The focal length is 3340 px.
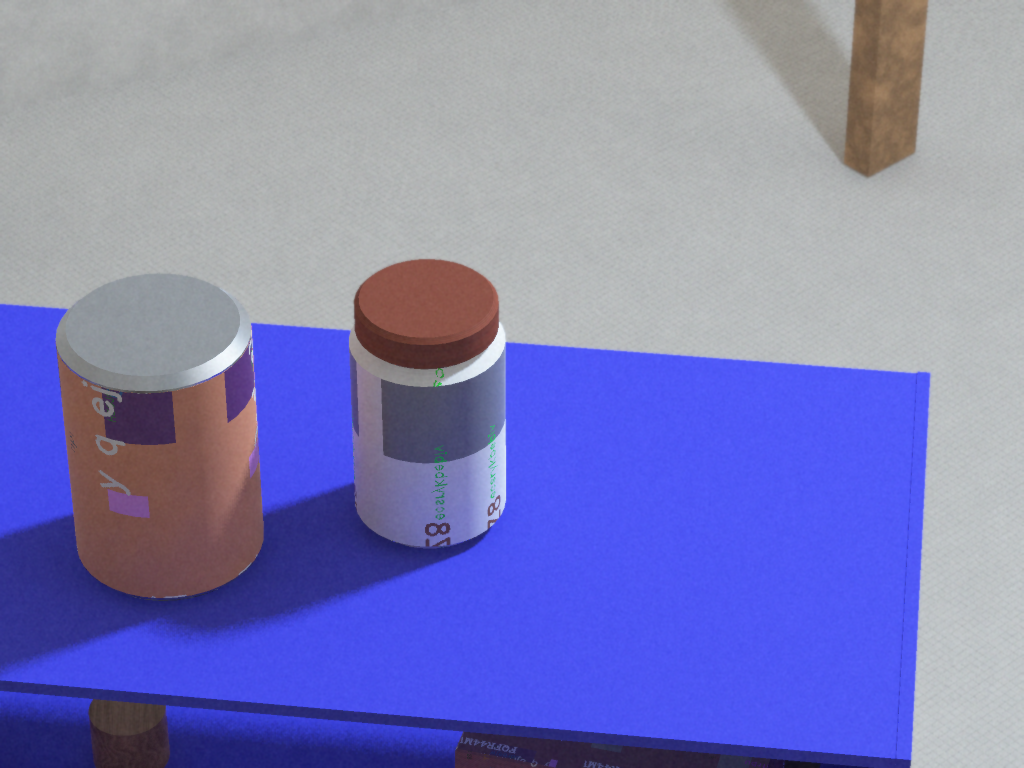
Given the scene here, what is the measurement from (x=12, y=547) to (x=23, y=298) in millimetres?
2571

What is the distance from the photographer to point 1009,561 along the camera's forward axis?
3.492 m

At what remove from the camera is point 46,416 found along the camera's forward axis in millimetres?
1399

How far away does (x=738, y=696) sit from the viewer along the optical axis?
1.261 metres

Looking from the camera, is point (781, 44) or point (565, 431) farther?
point (781, 44)

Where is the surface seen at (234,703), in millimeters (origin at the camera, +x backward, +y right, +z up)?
(-1260, -105, -120)

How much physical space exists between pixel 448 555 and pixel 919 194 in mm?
2777

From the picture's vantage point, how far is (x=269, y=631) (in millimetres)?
1291

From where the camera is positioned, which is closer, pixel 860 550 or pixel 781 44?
pixel 860 550

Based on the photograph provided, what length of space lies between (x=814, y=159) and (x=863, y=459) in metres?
2.752

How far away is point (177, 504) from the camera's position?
4.173ft

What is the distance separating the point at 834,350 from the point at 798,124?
472mm

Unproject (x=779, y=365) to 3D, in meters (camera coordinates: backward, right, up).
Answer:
(-1.427, 0.114, 0.008)

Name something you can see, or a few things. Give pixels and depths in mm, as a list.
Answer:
- jar [428, 403]: 1279 mm
- cylinder [128, 734]: 1453 mm

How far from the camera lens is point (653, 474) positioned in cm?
136.8

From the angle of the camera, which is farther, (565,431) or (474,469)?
(565,431)

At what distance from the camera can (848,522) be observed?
134.3 cm

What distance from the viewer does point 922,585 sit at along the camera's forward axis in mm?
3462
